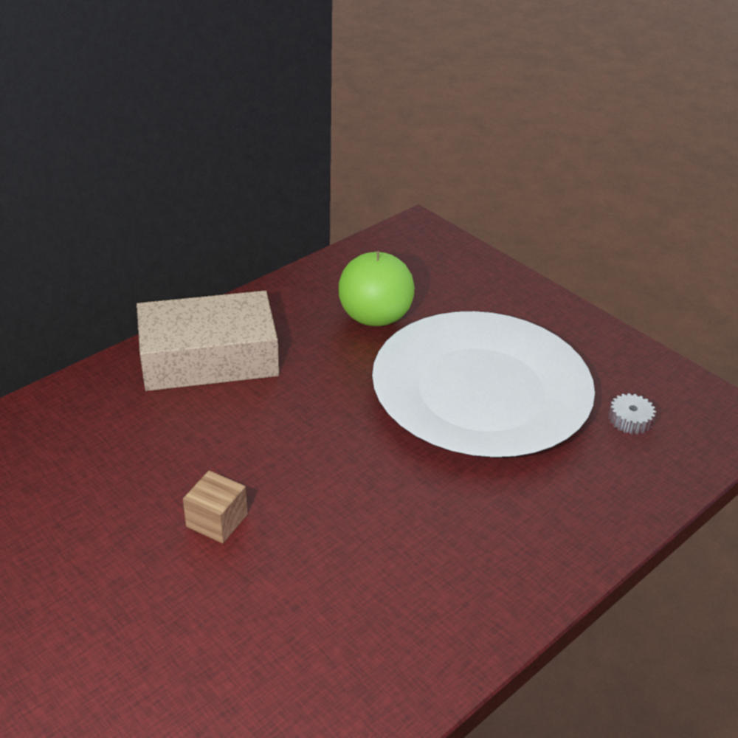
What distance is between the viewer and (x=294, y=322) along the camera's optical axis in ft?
3.49

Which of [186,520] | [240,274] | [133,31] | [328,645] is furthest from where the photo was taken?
[240,274]

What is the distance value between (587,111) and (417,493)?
2331mm

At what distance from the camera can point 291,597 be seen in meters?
0.80

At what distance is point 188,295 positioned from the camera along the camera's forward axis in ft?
4.33

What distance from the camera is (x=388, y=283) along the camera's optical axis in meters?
1.02

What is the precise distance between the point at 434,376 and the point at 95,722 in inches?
18.00

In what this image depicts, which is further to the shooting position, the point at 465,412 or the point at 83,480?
the point at 465,412

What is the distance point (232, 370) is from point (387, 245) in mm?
294

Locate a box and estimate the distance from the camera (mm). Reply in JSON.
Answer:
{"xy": [207, 340], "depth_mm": 962}

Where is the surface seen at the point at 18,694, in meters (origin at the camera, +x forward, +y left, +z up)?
(0.722, 0.251, -0.233)

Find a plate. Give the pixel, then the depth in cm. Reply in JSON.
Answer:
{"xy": [483, 384], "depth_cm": 99.3}

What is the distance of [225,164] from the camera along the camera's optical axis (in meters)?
1.25

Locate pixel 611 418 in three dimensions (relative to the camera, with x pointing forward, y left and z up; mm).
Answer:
(958, -230, -47)

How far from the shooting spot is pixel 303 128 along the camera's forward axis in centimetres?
131.1

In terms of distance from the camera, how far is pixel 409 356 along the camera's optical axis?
1011 mm

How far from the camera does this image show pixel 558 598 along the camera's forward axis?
0.80 meters

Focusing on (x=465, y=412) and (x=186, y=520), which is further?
(x=465, y=412)

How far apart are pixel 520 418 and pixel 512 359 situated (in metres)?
0.09
